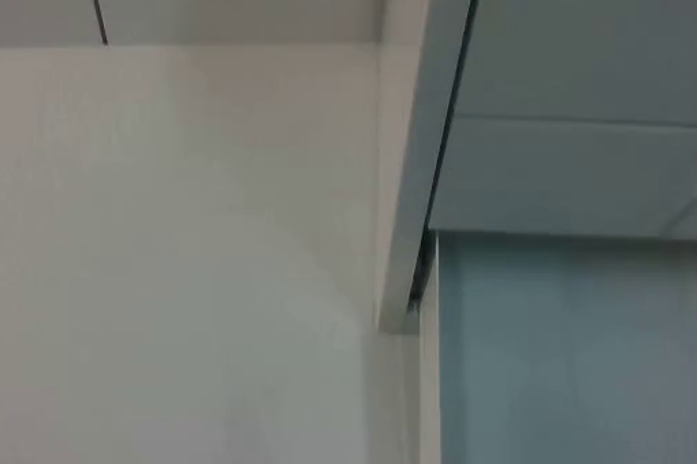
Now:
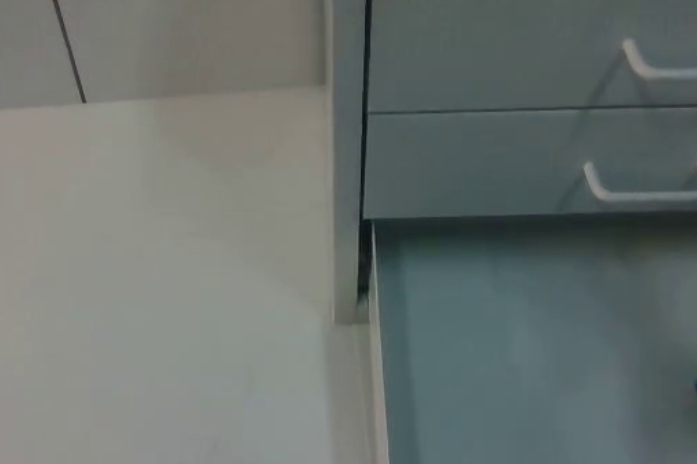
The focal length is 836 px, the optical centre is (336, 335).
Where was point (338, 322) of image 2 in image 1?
[383, 329]
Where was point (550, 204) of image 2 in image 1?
[649, 227]
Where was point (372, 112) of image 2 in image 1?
[459, 114]
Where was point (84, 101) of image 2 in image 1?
[106, 42]
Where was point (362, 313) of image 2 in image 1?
[412, 322]
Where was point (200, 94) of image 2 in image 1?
[240, 43]
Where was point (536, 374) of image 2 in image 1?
[605, 413]
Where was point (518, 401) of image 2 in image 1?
[583, 444]
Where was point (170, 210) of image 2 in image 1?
[199, 180]
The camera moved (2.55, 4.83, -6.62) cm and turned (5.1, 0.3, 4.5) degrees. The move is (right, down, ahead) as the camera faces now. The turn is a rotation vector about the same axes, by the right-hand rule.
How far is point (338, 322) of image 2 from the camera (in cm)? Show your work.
In image 1: (383, 329)
Lens distortion: small
With the camera's turn undone = (383, 329) rotated by (-5.1, -0.3, -4.5) degrees = (381, 400)
Disparity in y = 400 - 322 = 78 px
Pixels from centre = 400 - 335 = 65 px
Depth = (focal length * move down - pixels from centre * move ahead) / disparity = (836 * 4.83 - 65 * (-6.62)) / 78 = (4037.88 - (-430.3)) / 78 = 4468.18 / 78 = 57.3 cm
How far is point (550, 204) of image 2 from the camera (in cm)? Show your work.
In image 1: (649, 227)
Lens distortion: small
With the camera's turn undone = (649, 227) rotated by (-5.1, -0.3, -4.5) degrees = (635, 278)
Disparity in x = 635 - 550 = 85 px
Pixels from centre = 635 - 336 = 299 px
Depth = (focal length * move right - pixels from centre * move ahead) / disparity = (836 * 2.55 - 299 * (-6.62)) / 85 = (2131.8 - (-1979.38)) / 85 = 4111.18 / 85 = 48.4 cm
